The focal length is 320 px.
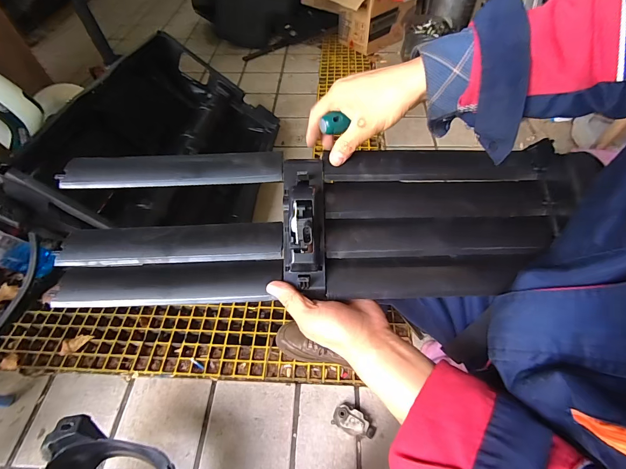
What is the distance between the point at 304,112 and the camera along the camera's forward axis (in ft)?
5.019

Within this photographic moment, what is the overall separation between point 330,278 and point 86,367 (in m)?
0.833

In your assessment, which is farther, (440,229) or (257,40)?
(257,40)

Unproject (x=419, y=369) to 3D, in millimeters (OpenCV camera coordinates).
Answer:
(107, 135, 321)

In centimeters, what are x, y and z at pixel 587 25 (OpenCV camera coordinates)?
(25.9, -19.8, 30.4)

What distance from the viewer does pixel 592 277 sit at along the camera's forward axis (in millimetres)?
268

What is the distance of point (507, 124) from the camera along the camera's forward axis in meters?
0.358

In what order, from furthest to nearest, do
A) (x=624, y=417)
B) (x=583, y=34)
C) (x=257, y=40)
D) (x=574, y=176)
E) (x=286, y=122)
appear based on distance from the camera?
(x=257, y=40) > (x=286, y=122) > (x=574, y=176) > (x=583, y=34) > (x=624, y=417)

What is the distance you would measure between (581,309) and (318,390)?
0.652 m

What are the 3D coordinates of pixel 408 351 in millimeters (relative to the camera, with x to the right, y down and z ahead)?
(100, 122, 336)

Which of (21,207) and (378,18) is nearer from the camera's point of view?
(21,207)

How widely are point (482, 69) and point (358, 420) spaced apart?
2.403 ft

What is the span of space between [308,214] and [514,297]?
229 millimetres

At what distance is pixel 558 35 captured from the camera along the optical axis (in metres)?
0.312

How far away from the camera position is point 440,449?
0.265m

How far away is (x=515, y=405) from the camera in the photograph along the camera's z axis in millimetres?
294

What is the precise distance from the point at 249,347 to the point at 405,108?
2.412ft

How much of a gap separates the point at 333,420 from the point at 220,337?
0.373m

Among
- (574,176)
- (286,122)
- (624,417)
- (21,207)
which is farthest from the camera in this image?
(286,122)

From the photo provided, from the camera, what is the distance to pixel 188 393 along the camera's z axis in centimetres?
80.4

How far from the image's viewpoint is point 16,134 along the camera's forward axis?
99.5 centimetres

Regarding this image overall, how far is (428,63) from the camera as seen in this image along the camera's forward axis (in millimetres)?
344
